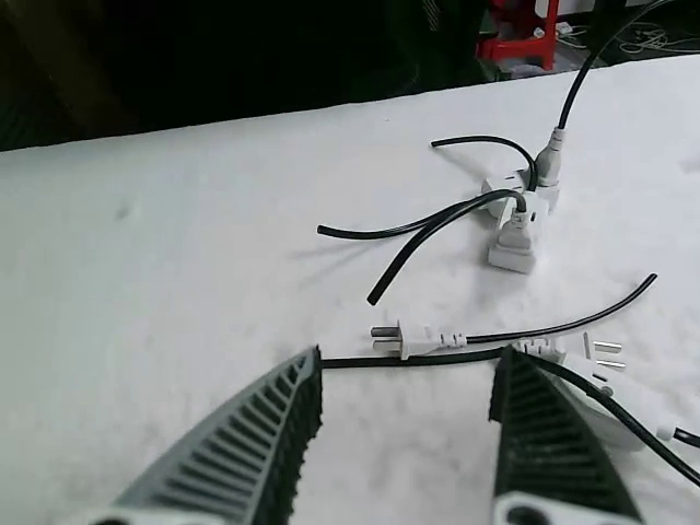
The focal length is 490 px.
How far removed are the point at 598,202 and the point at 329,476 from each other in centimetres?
26.8

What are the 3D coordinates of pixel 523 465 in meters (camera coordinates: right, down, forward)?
(0.031, 0.036, 0.089)

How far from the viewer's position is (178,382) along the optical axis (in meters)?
0.291

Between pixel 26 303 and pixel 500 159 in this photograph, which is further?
pixel 500 159

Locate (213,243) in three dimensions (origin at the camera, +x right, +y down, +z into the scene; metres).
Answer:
(-0.105, -0.015, 0.376)

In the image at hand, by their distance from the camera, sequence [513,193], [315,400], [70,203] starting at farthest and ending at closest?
[70,203], [513,193], [315,400]

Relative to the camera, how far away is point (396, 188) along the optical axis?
1.309 feet

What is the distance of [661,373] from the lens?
0.858ft

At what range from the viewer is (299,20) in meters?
0.502

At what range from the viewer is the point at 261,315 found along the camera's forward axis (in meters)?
0.320

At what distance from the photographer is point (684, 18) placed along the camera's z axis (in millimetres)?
1822

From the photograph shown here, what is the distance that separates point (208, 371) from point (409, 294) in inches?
5.21

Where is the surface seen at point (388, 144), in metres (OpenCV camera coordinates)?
(0.033, -0.107, 0.445)

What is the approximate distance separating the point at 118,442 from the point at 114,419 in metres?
0.015

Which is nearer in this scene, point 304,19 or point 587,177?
point 587,177

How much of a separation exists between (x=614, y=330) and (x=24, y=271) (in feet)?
1.344

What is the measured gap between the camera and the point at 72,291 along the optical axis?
355 millimetres

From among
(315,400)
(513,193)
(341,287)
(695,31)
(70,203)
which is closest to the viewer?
(315,400)

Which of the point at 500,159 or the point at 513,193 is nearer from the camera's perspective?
the point at 513,193

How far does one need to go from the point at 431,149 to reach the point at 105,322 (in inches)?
11.43

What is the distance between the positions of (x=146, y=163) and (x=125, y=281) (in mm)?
157

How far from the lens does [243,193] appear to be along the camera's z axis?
0.417 m

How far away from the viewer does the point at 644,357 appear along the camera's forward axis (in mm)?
269
